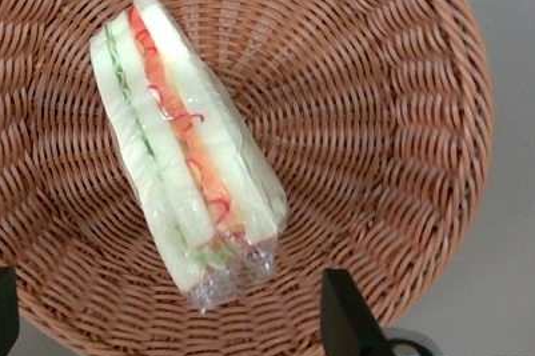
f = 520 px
### Relative to the gripper's current aim, how far over and up or down is the sandwich at x=183, y=151? Answer in a sentence.
That's 0.000 m right and 0.025 m up.

### How much reach is still needed along the approach axis to get level with the sandwich at x=183, y=151? Tell me briefly.
0.064 m.

